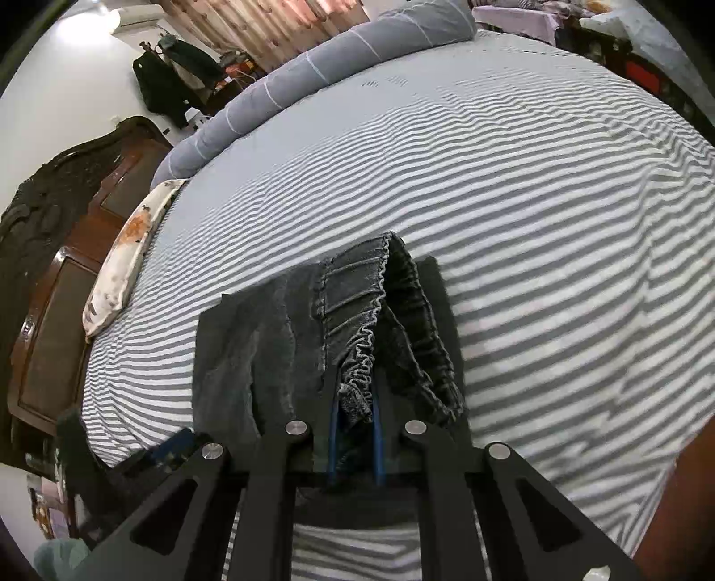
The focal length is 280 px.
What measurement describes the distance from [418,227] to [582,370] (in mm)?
199

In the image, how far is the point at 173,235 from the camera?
0.629 metres

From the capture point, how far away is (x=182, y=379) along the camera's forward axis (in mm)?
323

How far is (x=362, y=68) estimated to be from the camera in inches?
27.10

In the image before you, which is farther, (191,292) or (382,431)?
(191,292)

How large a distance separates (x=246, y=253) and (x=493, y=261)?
1.085ft

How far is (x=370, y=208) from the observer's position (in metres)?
0.308

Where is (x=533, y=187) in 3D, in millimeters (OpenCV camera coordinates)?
(184, -120, 224)

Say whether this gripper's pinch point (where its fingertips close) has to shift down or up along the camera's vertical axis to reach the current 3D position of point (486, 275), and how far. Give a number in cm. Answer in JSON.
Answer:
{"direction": "up", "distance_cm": 6.0}

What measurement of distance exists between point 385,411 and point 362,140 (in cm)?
43.8

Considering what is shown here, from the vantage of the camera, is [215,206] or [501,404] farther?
[215,206]

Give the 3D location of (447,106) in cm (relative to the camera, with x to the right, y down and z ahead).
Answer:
(15.5, -33.0, 35.7)

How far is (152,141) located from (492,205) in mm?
2053

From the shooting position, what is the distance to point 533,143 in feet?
0.812

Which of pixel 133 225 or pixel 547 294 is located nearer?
pixel 547 294

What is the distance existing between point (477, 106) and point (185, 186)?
106.6 cm

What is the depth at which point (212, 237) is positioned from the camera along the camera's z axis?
47.5 centimetres

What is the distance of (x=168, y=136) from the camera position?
1.518 metres

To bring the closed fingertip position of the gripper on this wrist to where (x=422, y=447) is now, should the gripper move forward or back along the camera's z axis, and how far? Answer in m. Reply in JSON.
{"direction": "back", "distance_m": 0.062}

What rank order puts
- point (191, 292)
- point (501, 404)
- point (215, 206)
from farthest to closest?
1. point (215, 206)
2. point (191, 292)
3. point (501, 404)

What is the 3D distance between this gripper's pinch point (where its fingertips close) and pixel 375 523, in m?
0.143

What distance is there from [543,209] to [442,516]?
269mm

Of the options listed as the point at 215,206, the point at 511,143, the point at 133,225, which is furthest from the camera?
the point at 133,225

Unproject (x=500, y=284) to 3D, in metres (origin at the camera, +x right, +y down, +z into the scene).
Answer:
(0.118, -0.016, 0.202)

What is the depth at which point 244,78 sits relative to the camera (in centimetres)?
188.1

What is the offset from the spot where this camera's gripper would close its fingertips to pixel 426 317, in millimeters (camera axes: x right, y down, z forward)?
(43, -27, 41)

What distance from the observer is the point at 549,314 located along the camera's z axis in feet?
0.567
